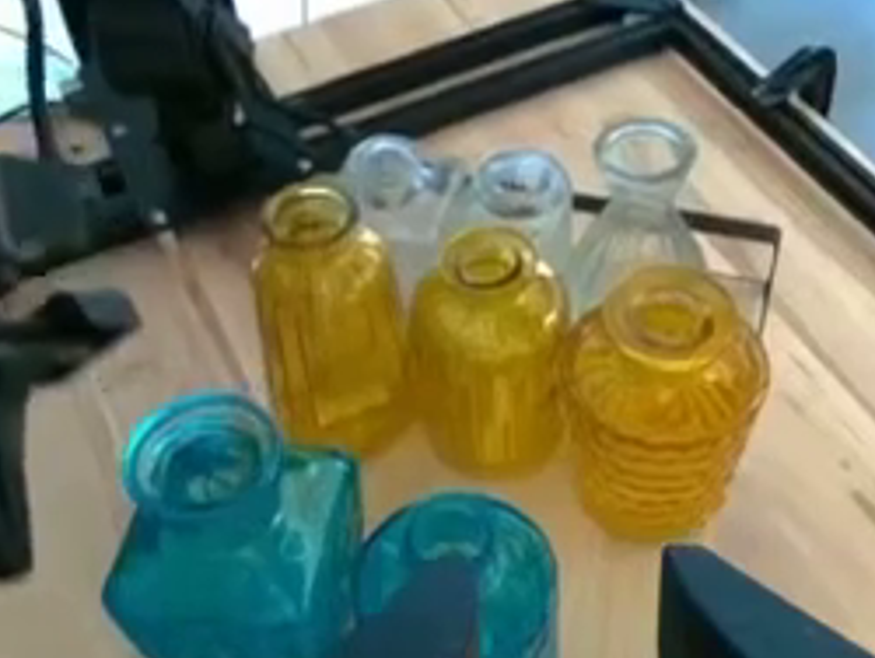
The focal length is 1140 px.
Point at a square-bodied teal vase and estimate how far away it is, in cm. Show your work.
Position in the image: (232, 572)
Edges: (127, 531), (351, 566)
Span in pixels = sqrt((351 - 127)^2 + (566 - 531)^2) = 227 px
True span: about 6.9 cm
Distance = focal length * true span / span in pixels = 1140 * 6.9 / 227 = 34.7 cm
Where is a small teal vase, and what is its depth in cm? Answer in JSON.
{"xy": [449, 526], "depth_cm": 33.9}
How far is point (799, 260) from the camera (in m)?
0.734
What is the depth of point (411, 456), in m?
0.478
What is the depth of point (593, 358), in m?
0.394
